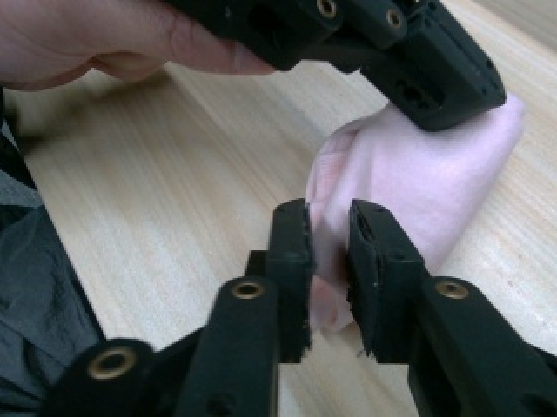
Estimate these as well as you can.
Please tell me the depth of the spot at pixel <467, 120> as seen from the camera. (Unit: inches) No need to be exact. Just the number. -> 5
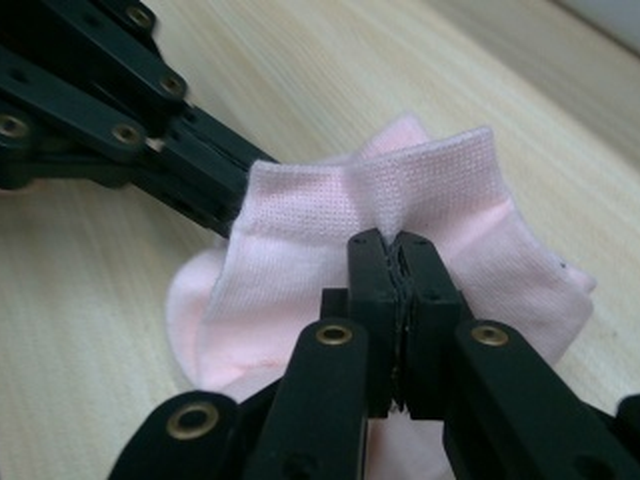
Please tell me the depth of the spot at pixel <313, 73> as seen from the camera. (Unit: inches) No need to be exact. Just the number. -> 7
